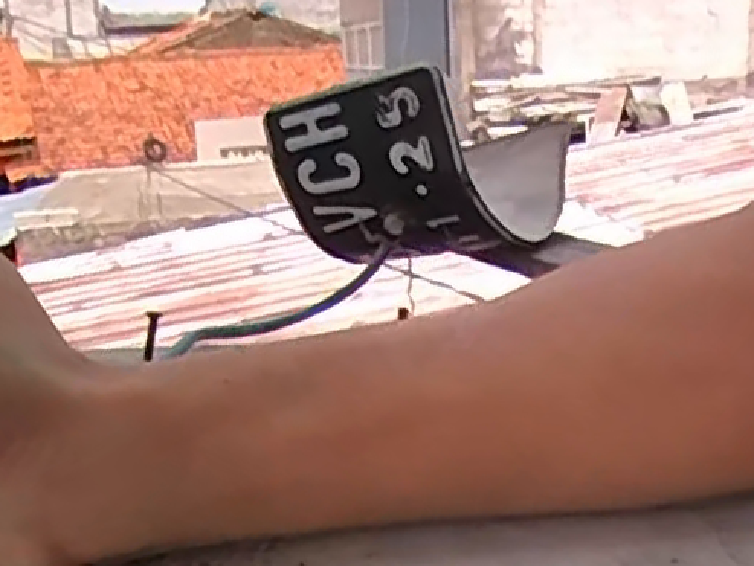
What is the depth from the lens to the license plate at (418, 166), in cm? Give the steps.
Edges: (266, 142), (570, 142)
Actual size parallel to the image plane: about 17.7 cm
Apparent size = 570 - 266 = 304 px
Focal length: about 990 px
Depth = focal length * actual size / apparent size = 990 * 17.7 / 304 = 57.6 cm
